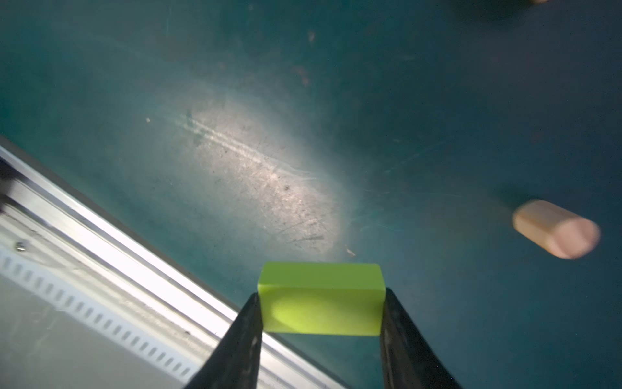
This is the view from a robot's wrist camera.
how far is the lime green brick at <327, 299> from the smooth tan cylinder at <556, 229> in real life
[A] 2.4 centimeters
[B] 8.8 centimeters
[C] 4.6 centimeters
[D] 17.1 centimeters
D
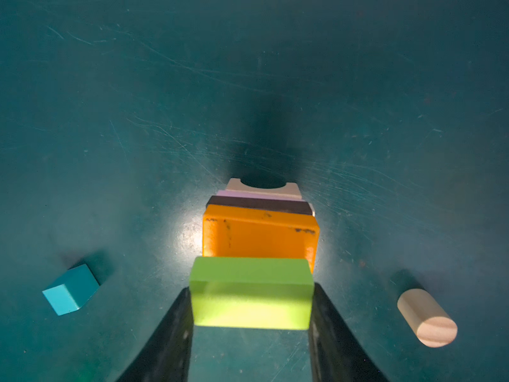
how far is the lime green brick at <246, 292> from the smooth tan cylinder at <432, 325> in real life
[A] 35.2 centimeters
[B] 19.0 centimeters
B
